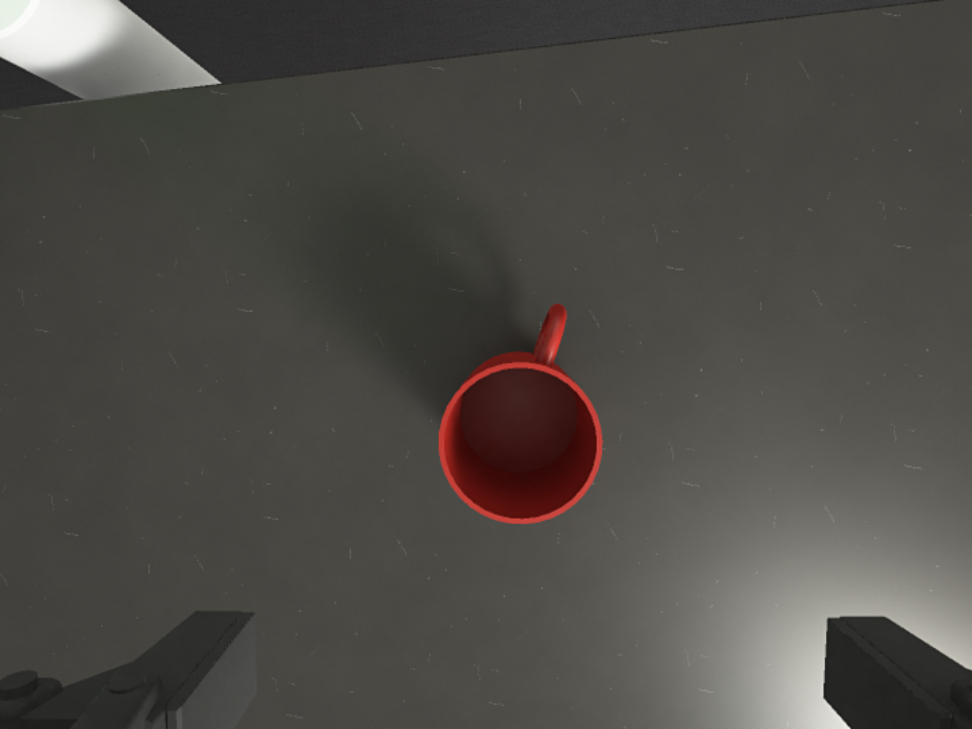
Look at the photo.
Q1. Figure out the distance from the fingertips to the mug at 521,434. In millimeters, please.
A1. approximately 334 mm

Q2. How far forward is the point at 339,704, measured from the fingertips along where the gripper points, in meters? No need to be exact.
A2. approximately 0.34 m

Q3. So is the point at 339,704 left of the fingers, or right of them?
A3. left

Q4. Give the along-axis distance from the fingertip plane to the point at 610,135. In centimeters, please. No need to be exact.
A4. approximately 34 cm

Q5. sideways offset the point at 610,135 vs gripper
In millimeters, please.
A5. right by 77 mm

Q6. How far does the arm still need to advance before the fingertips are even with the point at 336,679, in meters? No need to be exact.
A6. approximately 0.34 m

